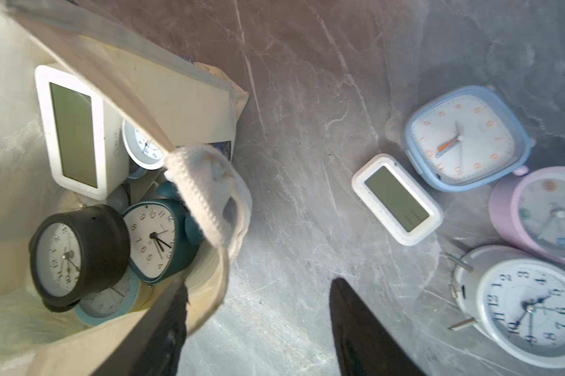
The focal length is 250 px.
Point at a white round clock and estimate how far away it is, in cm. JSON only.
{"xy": [525, 302], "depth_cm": 21.8}
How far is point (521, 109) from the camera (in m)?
0.274
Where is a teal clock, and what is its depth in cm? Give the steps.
Position in the image: (165, 232)
Opposite edges: (138, 203), (179, 271)
Size in pixels = sqrt((179 - 138)^2 + (271 - 203)^2) = 79 px
Actual size: about 9.0 cm
Depth = focal length * actual size / size in pixels = 250 * 9.0 / 79 = 28.5 cm
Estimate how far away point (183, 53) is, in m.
0.409
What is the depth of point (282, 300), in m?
0.307
